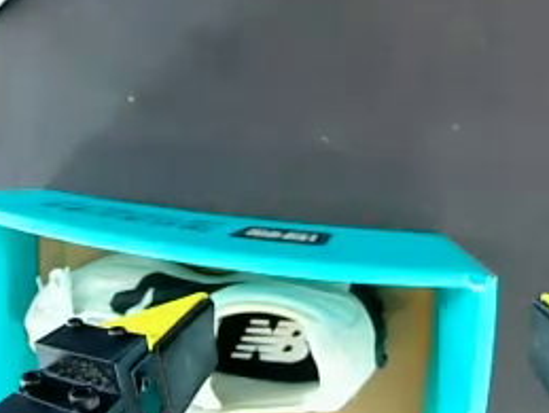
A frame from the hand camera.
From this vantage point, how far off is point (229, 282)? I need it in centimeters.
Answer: It's 29.8cm away.
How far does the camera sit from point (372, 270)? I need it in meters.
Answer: It's roughly 0.194m from the lens.
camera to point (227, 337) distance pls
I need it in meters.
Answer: Around 0.308m.
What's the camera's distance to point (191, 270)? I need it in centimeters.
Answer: Roughly 31.4cm from the viewpoint.
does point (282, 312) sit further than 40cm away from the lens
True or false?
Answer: False.
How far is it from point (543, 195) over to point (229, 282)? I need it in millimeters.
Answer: Roughly 240mm.
